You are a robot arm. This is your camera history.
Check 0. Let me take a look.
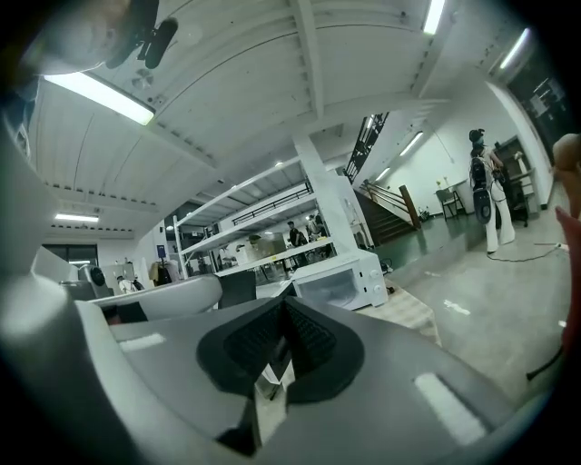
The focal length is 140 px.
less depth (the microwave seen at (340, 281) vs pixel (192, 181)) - the microwave seen at (340, 281)
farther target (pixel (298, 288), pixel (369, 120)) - pixel (369, 120)
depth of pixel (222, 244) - 2.1 metres
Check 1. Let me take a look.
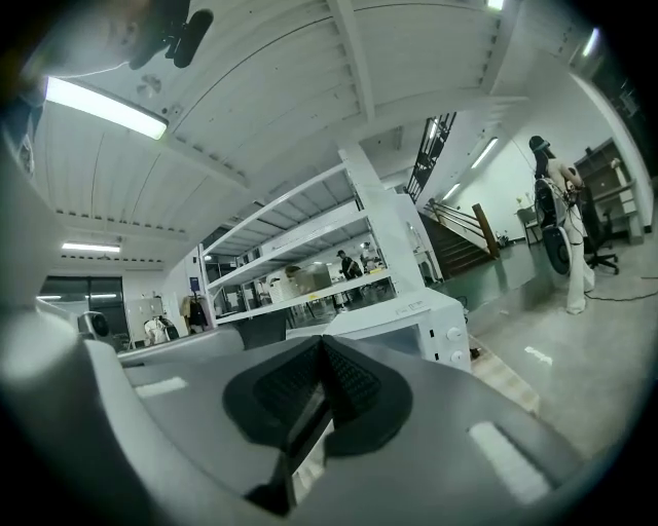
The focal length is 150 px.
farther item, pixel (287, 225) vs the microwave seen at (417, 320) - pixel (287, 225)
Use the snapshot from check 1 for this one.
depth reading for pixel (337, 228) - 1.1 metres
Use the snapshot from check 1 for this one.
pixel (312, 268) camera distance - 1.4 metres
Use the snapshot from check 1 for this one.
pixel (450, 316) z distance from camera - 0.3 metres
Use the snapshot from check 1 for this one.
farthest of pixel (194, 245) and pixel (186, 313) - pixel (186, 313)
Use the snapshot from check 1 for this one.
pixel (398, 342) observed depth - 0.6 metres
